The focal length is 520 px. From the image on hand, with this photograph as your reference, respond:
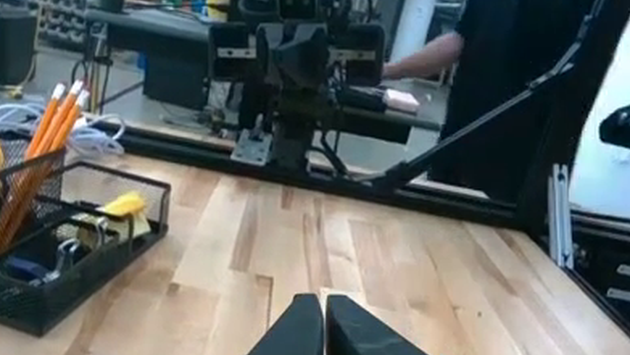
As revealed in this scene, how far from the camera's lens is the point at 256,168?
29.43 inches

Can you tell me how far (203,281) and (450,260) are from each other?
292 mm

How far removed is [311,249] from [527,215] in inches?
15.34

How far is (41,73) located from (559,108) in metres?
3.51

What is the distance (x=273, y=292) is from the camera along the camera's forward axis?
1.515ft

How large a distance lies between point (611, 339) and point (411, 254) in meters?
0.21

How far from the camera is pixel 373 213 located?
26.67 inches

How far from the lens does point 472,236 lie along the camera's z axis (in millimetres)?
680

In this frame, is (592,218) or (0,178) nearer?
(0,178)

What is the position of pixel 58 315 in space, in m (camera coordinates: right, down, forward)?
(-0.191, 0.102, 0.367)

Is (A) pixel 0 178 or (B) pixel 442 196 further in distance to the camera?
(B) pixel 442 196

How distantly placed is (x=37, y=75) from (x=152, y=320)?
3.56 meters

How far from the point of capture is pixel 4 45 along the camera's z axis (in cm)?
320.6

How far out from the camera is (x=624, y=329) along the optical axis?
54.2cm

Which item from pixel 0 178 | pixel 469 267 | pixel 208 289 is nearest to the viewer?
pixel 0 178

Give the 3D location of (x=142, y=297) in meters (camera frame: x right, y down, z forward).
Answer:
(-0.141, 0.098, 0.411)

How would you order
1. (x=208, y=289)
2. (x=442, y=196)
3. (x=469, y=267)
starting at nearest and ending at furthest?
1. (x=208, y=289)
2. (x=469, y=267)
3. (x=442, y=196)

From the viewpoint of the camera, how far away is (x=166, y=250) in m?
0.48

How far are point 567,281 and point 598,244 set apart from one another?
0.21 meters

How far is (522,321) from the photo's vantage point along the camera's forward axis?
51.0 cm

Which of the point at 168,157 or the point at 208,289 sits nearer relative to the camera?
the point at 208,289

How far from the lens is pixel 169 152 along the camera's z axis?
732 mm

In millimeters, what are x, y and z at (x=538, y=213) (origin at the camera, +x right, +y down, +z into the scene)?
(323, 54, 778)
